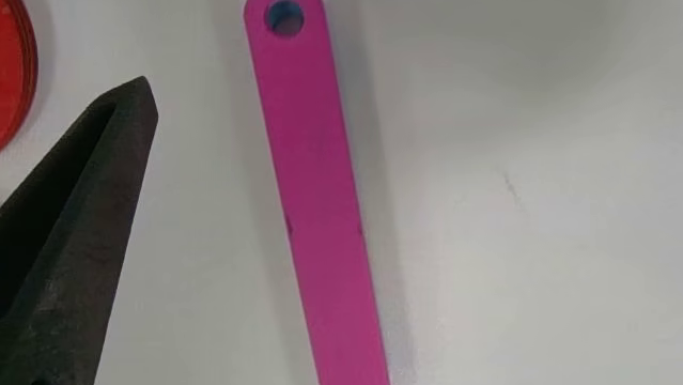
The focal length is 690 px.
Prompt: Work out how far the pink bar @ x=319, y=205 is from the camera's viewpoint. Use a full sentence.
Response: The pink bar @ x=319, y=205 sits 183 mm from the camera.

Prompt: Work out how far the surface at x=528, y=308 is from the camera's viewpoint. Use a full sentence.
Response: The surface at x=528, y=308 sits 203 mm from the camera.

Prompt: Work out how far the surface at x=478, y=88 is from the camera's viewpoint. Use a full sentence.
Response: The surface at x=478, y=88 sits 181 mm from the camera.

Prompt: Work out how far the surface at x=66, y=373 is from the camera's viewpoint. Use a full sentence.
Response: The surface at x=66, y=373 sits 89 mm from the camera.

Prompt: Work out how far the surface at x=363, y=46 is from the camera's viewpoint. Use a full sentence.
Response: The surface at x=363, y=46 sits 178 mm from the camera.

